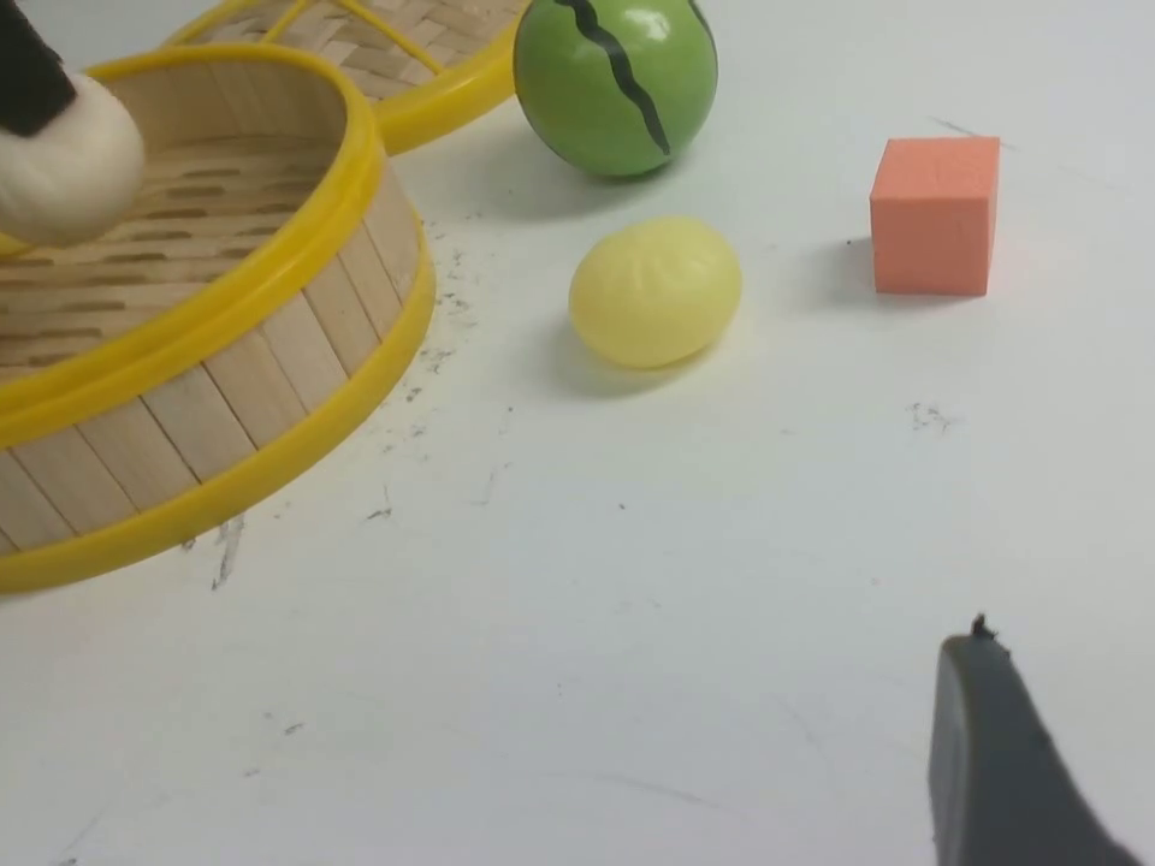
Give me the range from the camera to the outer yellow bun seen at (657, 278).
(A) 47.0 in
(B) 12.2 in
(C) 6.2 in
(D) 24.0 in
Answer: B
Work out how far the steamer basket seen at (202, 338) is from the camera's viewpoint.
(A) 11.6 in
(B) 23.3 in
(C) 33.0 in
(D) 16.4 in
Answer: A
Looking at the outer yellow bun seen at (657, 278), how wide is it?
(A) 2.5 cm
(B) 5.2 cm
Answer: B
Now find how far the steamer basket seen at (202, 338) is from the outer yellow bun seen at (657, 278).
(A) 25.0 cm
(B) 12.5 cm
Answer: B
